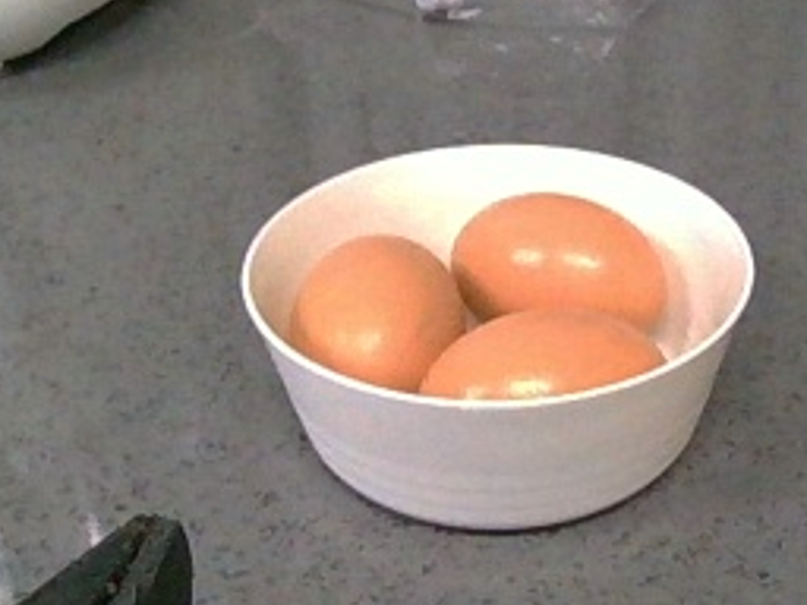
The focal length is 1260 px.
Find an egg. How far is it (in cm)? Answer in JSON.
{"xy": [534, 247], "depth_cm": 31.6}
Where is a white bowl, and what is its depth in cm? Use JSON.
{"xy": [452, 464], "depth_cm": 25.8}
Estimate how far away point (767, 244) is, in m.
0.398
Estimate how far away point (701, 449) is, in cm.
30.8
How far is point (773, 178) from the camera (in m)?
0.442
